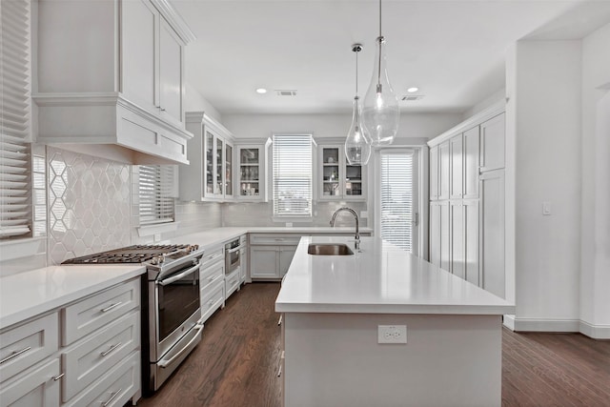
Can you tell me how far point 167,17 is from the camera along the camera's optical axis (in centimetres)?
229

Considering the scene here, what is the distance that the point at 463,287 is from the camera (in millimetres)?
1400

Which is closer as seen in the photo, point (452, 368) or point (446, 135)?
point (452, 368)

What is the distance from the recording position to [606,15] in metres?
2.58

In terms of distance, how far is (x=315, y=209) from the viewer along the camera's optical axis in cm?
534

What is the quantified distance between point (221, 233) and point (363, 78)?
2.68 meters

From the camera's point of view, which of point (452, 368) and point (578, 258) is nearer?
point (452, 368)

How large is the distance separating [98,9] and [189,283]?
189cm

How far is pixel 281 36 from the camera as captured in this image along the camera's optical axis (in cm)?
286

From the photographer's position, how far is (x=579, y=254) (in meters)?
2.97

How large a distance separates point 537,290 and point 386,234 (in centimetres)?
256

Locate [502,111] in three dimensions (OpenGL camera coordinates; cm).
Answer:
(205, 95, -322)

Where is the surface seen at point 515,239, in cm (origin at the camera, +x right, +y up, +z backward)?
(204, -35, -302)

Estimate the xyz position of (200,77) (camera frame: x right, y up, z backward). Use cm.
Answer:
(-127, 153, -379)

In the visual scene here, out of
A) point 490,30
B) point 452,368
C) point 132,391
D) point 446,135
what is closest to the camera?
point 452,368

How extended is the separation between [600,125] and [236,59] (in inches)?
140

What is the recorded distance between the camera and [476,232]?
377 cm

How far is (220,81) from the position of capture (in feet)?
12.8

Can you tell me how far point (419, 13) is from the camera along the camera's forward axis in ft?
8.24

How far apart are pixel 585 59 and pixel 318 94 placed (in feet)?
9.34

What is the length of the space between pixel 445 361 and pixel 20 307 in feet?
5.35

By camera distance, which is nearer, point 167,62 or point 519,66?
point 167,62

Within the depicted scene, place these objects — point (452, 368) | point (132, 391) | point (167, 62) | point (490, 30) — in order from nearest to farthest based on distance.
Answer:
point (452, 368) < point (132, 391) < point (167, 62) < point (490, 30)
